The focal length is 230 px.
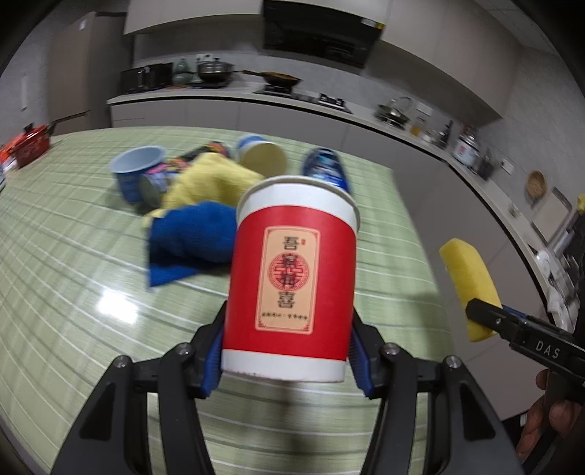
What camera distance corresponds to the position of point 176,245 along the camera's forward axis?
17.3cm

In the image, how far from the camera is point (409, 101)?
155.6 centimetres

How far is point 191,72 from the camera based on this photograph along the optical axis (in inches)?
52.17

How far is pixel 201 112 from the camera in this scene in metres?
1.388

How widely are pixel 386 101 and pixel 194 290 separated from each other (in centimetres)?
220.3

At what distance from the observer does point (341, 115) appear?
4.491 feet

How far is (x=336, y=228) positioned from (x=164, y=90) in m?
2.063

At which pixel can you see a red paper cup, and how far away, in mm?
(292, 277), 77 mm

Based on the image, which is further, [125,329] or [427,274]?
[427,274]

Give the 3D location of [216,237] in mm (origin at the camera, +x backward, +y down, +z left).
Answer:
(-179, 0, 64)

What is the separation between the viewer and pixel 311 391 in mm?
134

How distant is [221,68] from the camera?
1358 mm

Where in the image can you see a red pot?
[31, 144]

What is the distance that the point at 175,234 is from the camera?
171 mm

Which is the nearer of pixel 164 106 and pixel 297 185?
pixel 297 185

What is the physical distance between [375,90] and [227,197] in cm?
207.0

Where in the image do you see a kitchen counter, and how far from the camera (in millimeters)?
[255,98], 1329 millimeters

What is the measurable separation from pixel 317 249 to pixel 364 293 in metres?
0.153

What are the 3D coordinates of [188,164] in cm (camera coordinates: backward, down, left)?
(-23.8, -8.9, 12.3)

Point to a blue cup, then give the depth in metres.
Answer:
(137,171), 0.209 metres

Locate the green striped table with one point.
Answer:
(73,255)

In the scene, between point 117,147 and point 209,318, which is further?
point 117,147
